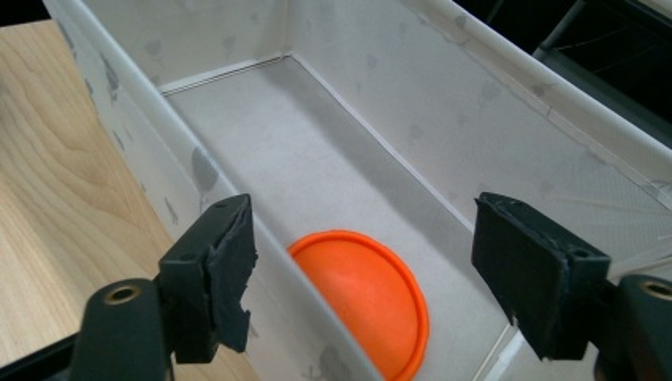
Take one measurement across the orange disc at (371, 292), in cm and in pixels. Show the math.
Actual size ≈ 14.2 cm
Endpoints: (326, 232), (423, 359)
Apparent size = √((423 - 326)² + (359 - 232)²) = 160 px
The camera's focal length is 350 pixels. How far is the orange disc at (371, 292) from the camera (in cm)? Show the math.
Distance = focal length × actual size / apparent size = 350 × 14.2 / 160 = 31.1 cm
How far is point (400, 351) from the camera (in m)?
0.302
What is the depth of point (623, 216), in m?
0.284
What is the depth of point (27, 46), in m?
0.405
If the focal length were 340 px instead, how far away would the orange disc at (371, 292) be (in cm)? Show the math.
Distance = focal length × actual size / apparent size = 340 × 14.2 / 160 = 30.2 cm
